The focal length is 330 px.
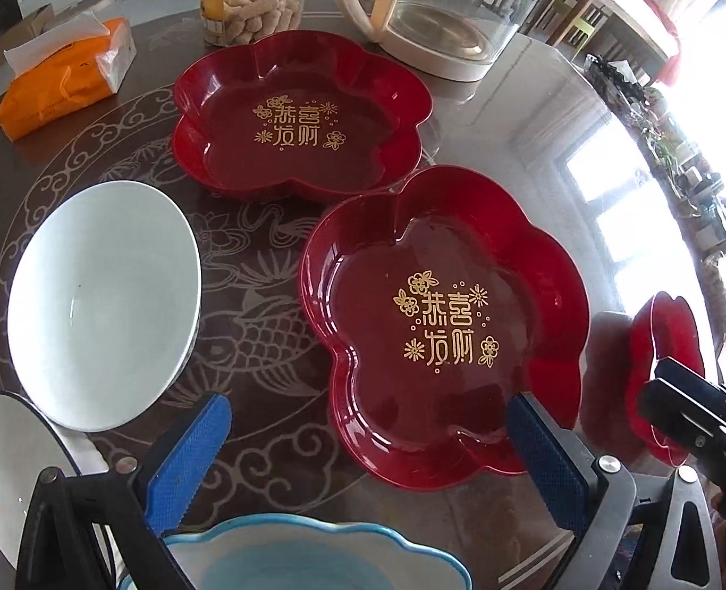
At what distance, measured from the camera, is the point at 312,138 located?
209 mm

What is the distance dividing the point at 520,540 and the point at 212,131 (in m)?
0.358

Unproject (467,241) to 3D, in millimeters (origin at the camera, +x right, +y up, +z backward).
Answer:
(68, 35, -205)

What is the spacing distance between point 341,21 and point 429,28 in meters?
0.111

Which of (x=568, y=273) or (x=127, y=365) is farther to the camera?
(x=568, y=273)

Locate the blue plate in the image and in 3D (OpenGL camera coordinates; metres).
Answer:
(320, 572), at (-0.023, -0.146, -0.126)

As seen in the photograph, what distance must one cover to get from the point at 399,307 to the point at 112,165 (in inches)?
9.07

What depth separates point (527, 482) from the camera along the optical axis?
175 mm

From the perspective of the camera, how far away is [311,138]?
8.22 inches

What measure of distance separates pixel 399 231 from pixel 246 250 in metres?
0.091

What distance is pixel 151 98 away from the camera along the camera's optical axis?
0.198 m

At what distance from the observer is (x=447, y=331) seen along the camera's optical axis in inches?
7.35

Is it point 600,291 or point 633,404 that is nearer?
point 633,404

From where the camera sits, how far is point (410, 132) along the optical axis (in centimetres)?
19.6

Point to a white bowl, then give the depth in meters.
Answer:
[101,302], 0.134 meters

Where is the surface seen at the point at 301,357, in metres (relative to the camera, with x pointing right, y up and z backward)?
(-0.033, -0.033, -0.170)

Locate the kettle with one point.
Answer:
[447, 4]

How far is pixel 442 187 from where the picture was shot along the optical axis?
18.6 cm

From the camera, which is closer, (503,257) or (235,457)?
(235,457)

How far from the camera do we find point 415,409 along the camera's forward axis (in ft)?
0.554

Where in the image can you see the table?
[266,264]
